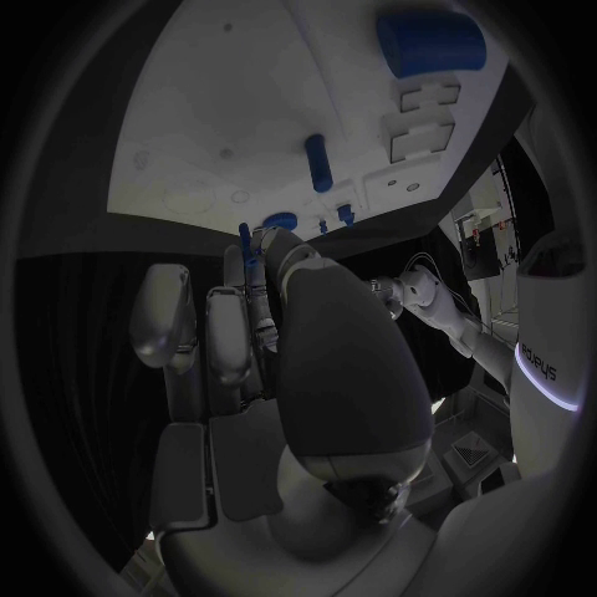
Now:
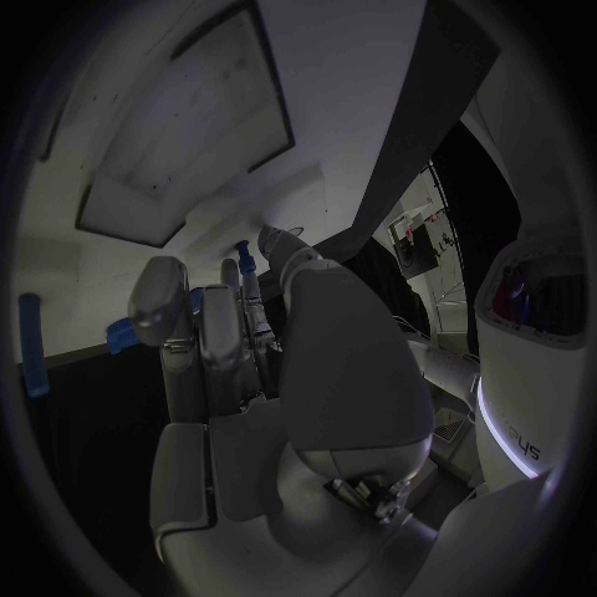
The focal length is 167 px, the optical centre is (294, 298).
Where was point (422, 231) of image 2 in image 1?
[488, 236]
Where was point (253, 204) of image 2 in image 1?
[410, 163]
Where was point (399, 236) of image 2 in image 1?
[466, 234]
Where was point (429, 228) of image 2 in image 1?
[497, 235]
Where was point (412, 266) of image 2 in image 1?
[474, 268]
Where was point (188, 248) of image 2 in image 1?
[370, 172]
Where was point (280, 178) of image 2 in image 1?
[424, 156]
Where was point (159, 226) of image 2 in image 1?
[398, 154]
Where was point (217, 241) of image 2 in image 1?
[385, 175]
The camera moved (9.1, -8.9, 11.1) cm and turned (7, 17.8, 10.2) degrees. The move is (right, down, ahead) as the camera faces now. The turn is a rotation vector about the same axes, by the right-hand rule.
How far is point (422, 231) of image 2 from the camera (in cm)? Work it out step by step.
Same point in image 1: (488, 236)
Lens distortion: too large to triangulate
Estimated depth ≈ 123.6 cm
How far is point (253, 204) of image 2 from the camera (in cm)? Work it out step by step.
Same point in image 1: (410, 163)
Lens distortion: too large to triangulate
Estimated depth ≈ 9.3 cm
